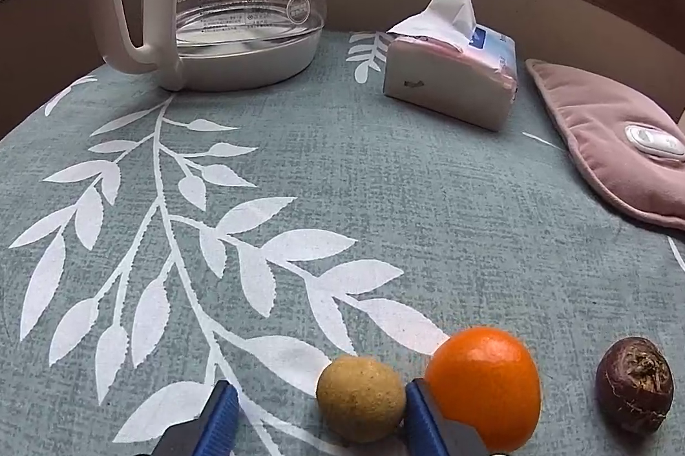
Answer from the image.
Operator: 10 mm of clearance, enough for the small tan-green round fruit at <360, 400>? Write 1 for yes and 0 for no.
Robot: 0
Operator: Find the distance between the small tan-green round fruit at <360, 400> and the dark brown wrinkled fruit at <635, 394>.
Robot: 106 mm.
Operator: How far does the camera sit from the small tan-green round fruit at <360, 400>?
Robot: 108 mm.
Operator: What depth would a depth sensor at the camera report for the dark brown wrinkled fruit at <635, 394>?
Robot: 110 mm.
